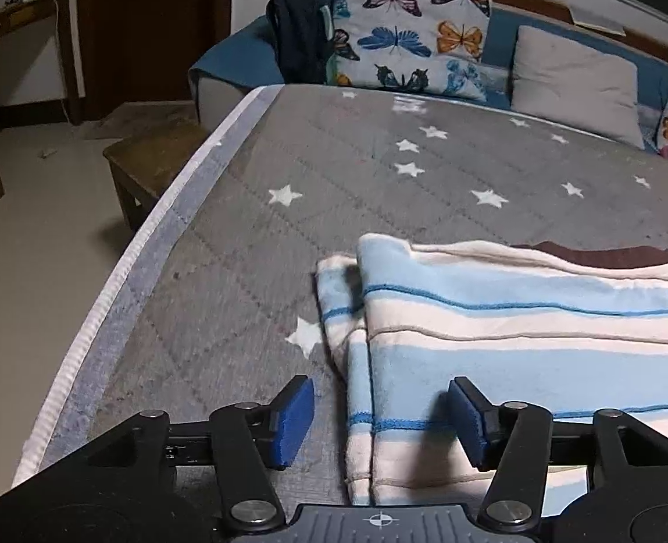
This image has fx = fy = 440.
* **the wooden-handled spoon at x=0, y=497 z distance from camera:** Can't see any wooden-handled spoon.
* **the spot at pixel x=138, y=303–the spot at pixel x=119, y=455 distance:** 0.16 metres.
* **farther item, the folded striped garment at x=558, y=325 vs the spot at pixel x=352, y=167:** The spot at pixel x=352, y=167.
